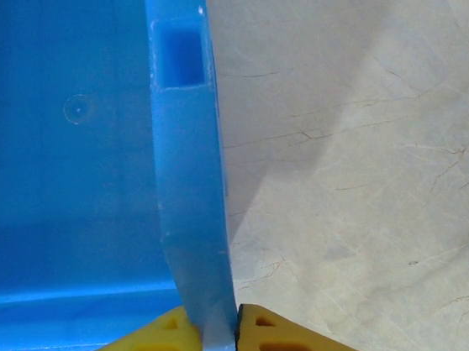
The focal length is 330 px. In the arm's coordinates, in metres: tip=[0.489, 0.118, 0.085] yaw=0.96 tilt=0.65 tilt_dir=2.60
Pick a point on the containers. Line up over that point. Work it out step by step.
Containers: pixel (190, 193)
Going straight down, the gripper lands at: (220, 327)
Offset right in the picture ≈ -0.001 m
Offset up in the picture ≈ 0.028 m
Picture right, in the arm's axes = (cos(yaw), sin(yaw)) = (cos(0.96), sin(0.96)) = (0.574, 0.819)
Picture up, in the arm's axes = (-sin(yaw), cos(yaw)) = (-0.819, 0.574)
Move = offset right * picture right + offset up * picture up = -0.001 * (0.574, 0.819) + 0.028 * (-0.819, 0.574) = (-0.024, 0.015) m
Target = tip + move = (0.489, 0.118) + (-0.024, 0.015) = (0.465, 0.133) m
Length of the move = sqrt((-0.024)^2 + 0.015^2) = 0.028 m
Lined up to begin with (within 0.02 m)? 0.028 >= 0.02, so no
